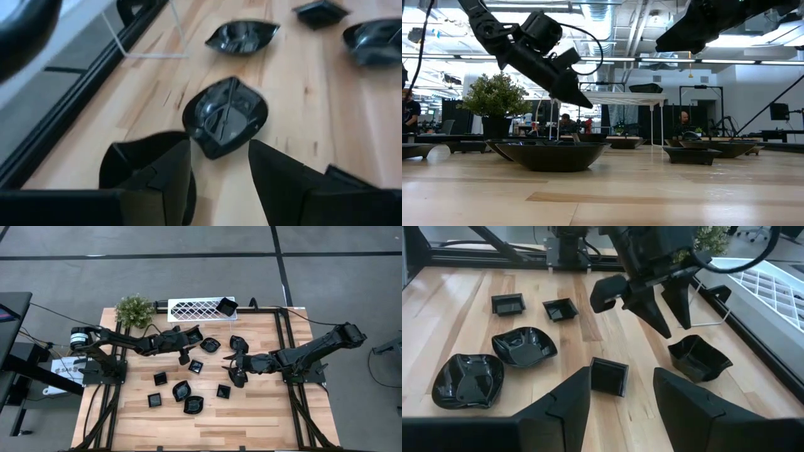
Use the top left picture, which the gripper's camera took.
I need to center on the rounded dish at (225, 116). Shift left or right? Right, no doubt.
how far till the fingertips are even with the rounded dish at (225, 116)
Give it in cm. Roughly 10.3 cm ahead of the tips.
